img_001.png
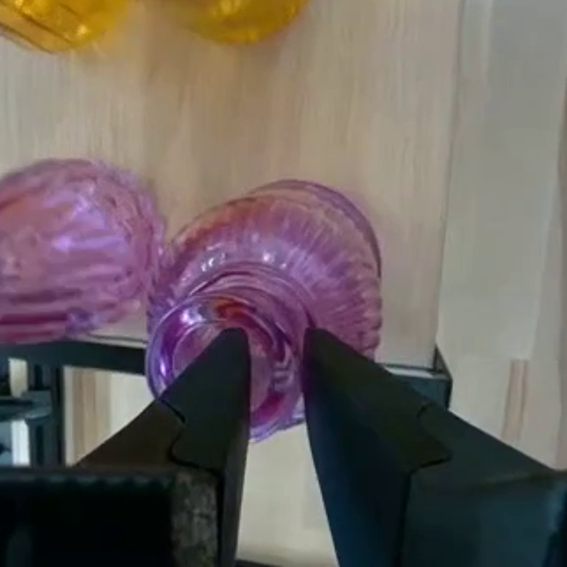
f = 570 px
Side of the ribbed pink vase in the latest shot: left.
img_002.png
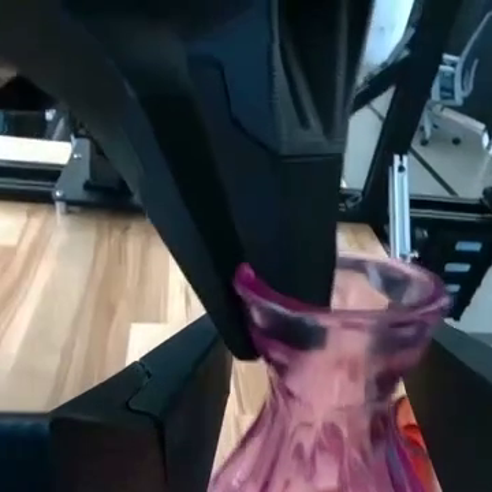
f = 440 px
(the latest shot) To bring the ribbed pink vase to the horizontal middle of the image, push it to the left.
